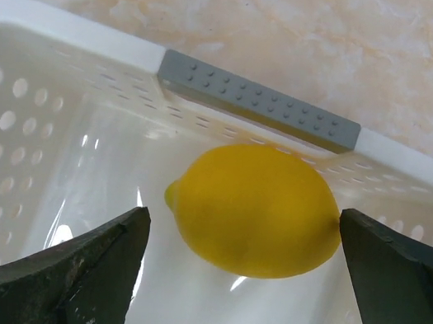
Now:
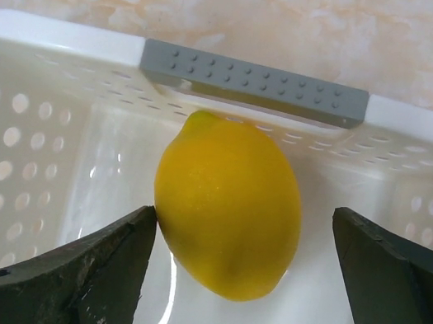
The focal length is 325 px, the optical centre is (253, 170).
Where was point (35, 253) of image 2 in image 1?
[10, 241]
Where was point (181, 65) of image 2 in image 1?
[198, 79]
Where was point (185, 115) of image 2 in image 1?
[181, 118]
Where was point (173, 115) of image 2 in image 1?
[168, 115]
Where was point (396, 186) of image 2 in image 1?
[364, 204]
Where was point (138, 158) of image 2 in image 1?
[125, 152]
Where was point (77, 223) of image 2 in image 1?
[54, 209]
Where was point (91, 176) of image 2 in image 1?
[75, 164]
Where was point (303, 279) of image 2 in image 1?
[273, 283]
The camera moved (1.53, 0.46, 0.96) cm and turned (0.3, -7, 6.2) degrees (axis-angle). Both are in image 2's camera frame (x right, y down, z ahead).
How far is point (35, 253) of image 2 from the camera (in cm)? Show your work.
Match in image 1: (10, 241)
Lens distortion: small
With the camera's turn undone = (10, 241) rotated by (-0.3, 7, -6.2) degrees = (75, 259)
Shift in x = 75 − 35 = 40 px
Pixels from centre = 75 − 253 = -178 px
Depth = (focal length × move right − pixels from centre × move ahead) / shift = (325 × 1.53 − (-178) × 0.96) / 40 = (497.25 − (-170.88)) / 40 = 668.13 / 40 = 16.7 cm
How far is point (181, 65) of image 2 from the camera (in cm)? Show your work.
Match in image 1: (198, 79)
Lens distortion: small
With the camera's turn undone = (198, 79) rotated by (-0.3, 7, -6.2) degrees = (229, 86)
Shift in x = 229 − 181 = 48 px
Pixels from centre = 229 − 253 = -24 px
Depth = (focal length × move right − pixels from centre × move ahead) / shift = (325 × 1.53 − (-24) × 0.96) / 48 = (497.25 − (-23.04)) / 48 = 520.29 / 48 = 10.8 cm
